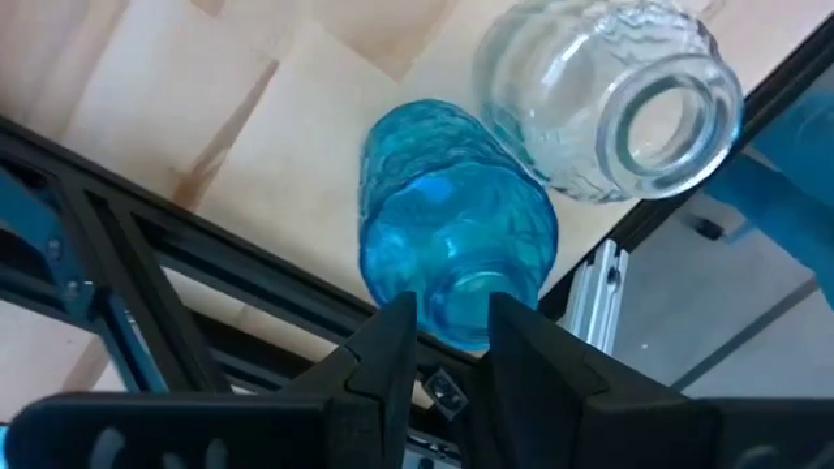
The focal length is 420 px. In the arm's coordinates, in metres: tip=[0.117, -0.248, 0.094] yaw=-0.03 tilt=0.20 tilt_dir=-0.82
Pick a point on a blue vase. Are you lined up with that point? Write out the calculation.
Blue vase: at (459, 233)
Where the gripper would land: (456, 305)
Gap right in the picture ≈ 0.003 m
Gap up in the picture ≈ 0.015 m
Picture right, in the arm's axes = (cos(yaw), sin(yaw)) = (cos(-0.03), sin(-0.03)) = (1.000, -0.030)
Picture up, in the arm's axes = (-sin(yaw), cos(yaw)) = (0.030, 1.000)
Move = gap right × picture right + gap up × picture up = 0.003 × (1.000, -0.030) + 0.015 × (0.030, 1.000) = (0.003, 0.015) m
Target = tip + move = (0.117, -0.248) + (0.003, 0.015) = (0.120, -0.233) m
Distance to move = √(0.003² + 0.015²) = 0.015 m
Lined up (within 0.02 m)? 0.015 < 0.02, so yes
